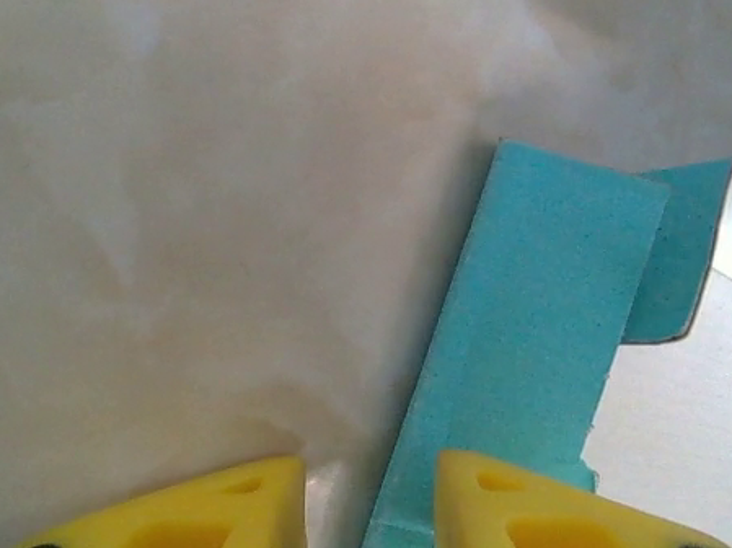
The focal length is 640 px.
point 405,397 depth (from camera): 102mm
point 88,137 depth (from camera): 66mm
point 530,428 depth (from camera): 98mm
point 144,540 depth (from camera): 71mm
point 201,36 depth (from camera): 71mm
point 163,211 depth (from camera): 73mm
